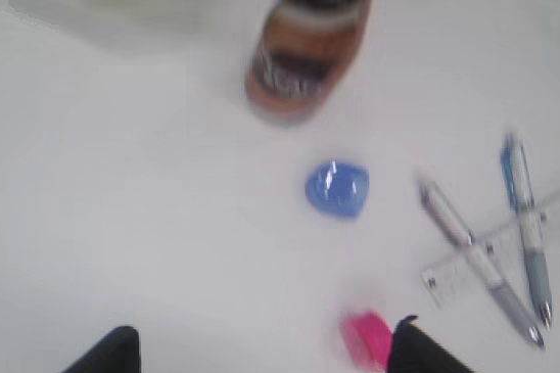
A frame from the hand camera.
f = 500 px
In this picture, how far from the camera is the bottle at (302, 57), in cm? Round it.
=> 27 cm
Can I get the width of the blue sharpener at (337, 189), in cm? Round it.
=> 4 cm
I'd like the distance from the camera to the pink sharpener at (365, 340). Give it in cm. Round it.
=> 29 cm
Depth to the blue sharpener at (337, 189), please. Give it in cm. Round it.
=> 33 cm
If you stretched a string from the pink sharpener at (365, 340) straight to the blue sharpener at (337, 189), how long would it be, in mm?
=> 97 mm
